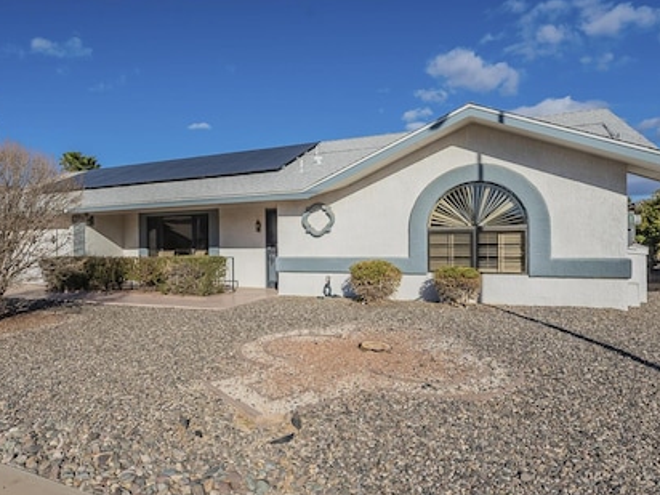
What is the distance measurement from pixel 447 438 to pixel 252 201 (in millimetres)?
10897

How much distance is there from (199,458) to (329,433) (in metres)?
1.24

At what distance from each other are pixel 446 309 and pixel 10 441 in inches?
381

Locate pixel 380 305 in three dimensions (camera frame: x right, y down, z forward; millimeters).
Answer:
(1210, 1469, 12728)

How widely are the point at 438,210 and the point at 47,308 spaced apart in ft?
34.5

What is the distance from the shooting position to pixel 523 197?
12785 mm

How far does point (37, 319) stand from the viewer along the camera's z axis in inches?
404

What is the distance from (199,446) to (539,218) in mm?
10666

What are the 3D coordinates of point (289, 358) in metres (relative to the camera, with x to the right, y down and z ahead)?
(-0.63, 1.67, 7.37)

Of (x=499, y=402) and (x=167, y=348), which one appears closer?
(x=499, y=402)

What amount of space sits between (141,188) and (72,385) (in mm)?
13257

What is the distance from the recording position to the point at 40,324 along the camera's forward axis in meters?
9.78

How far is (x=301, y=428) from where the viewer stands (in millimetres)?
4707

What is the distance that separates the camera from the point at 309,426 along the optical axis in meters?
4.74

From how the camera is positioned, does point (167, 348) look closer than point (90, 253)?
Yes

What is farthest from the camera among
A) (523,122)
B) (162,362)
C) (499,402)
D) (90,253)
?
(90,253)

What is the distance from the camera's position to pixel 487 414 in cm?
522

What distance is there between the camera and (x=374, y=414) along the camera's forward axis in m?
5.09

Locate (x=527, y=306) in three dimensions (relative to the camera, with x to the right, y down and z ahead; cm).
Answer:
(463, 144, 1259)

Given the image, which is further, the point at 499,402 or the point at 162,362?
the point at 162,362

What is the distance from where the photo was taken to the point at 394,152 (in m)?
13.1

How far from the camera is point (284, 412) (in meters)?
5.12

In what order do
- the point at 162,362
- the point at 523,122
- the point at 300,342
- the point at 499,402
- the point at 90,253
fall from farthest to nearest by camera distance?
the point at 90,253
the point at 523,122
the point at 300,342
the point at 162,362
the point at 499,402
